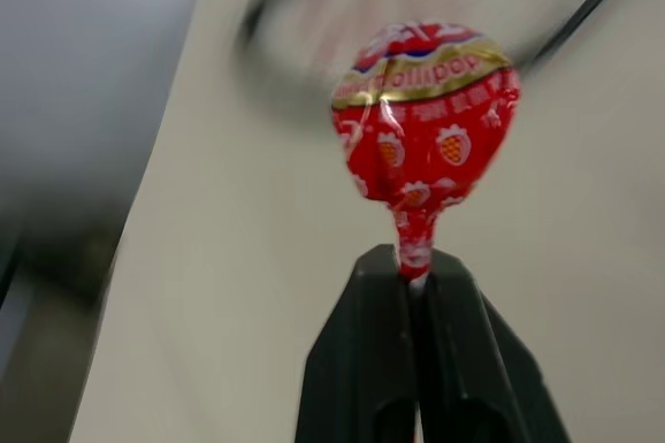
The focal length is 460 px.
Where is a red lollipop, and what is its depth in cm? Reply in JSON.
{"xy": [425, 122], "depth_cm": 7.2}
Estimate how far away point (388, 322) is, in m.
0.068
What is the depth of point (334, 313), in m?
0.072
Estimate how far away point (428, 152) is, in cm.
7.1
